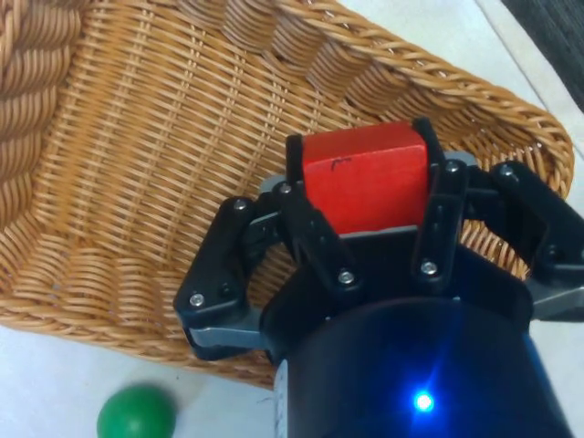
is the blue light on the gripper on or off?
the blue light is on.
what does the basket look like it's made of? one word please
wicker
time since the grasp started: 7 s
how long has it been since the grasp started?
it's been 7 seconds since the grasp started.
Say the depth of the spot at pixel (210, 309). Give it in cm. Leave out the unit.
15.0
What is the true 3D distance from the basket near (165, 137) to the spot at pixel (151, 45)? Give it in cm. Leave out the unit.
4.7
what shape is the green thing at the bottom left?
it looks round, like a ball.
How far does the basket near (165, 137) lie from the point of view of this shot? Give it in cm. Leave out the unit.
30.2
